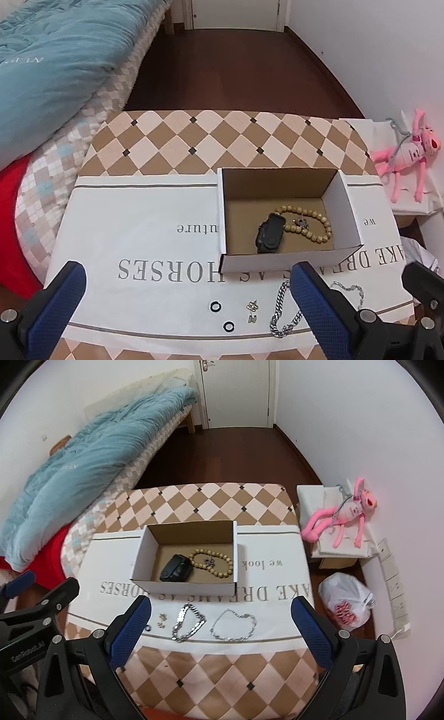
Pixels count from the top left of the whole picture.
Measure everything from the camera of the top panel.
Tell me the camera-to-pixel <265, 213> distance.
36 centimetres.
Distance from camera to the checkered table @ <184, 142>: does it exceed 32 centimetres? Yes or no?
Yes.
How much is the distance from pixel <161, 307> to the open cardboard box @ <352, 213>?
27 centimetres.
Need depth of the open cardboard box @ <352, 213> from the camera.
29 centimetres.
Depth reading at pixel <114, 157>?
42 centimetres.
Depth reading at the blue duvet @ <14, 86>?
31 centimetres.
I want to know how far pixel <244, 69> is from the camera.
152 centimetres.
